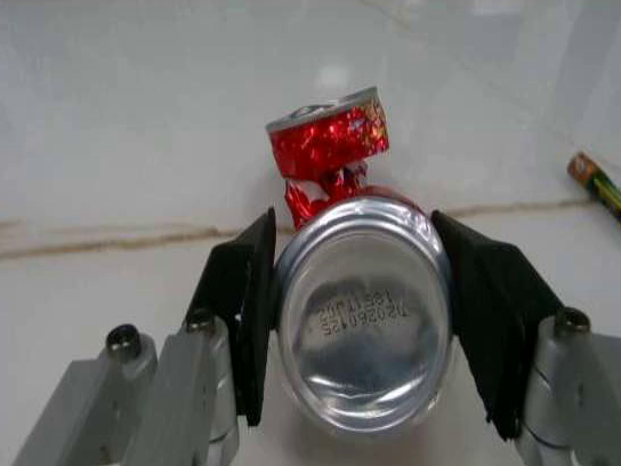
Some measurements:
closest to lens, the point at (26,312) or the point at (260,70): point at (26,312)
closest to lens, the point at (8,192) or the point at (532,215): point at (532,215)
closest to lens, the point at (402,144) or the point at (96,47): point at (402,144)
